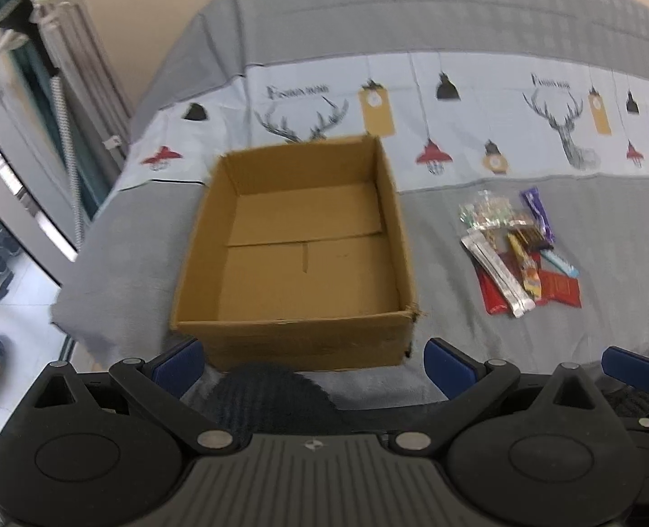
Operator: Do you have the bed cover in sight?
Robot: Yes
